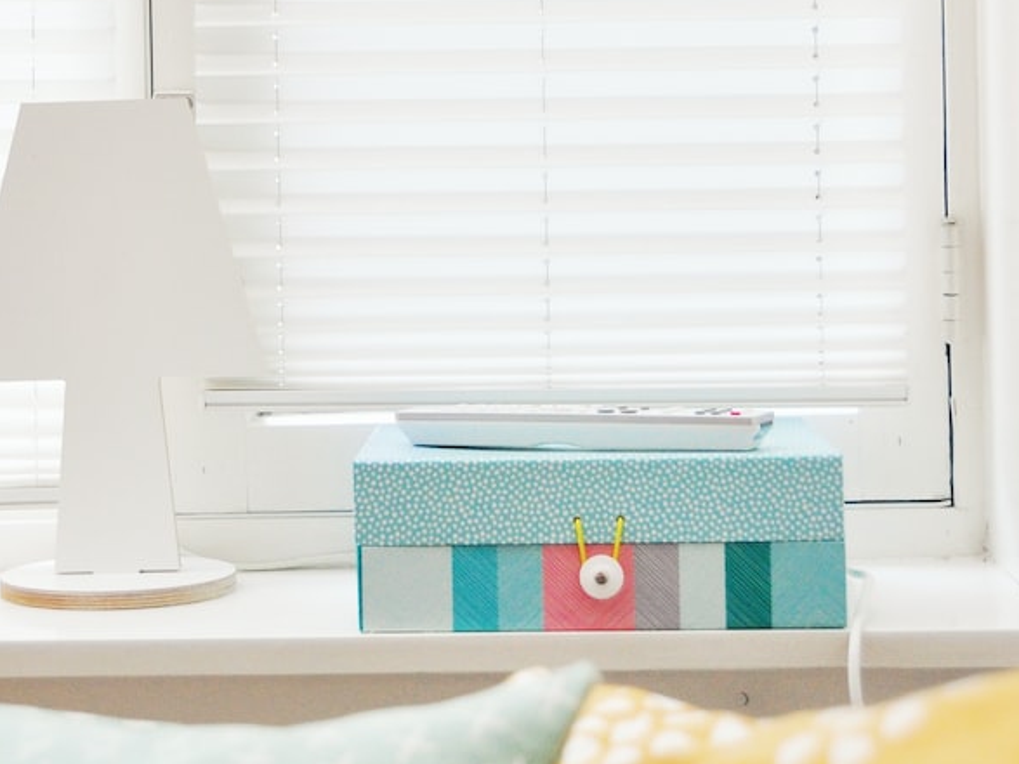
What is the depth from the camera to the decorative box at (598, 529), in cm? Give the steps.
Edge pixels: (354, 526), (845, 526)
Physical size across the view ≈ 37.3 cm
Apparent size = 845 - 354 = 491 px
Focal length ≈ 1800 px
Depth = focal length * physical size / apparent size = 1800 * 37.3 / 491 = 136.7 cm
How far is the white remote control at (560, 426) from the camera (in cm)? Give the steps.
Edge pixels: (397, 424), (772, 424)
Physical size across the view ≈ 29.6 cm
Apparent size = 772 - 397 = 375 px
Depth = focal length * physical size / apparent size = 1800 * 29.6 / 375 = 142.1 cm
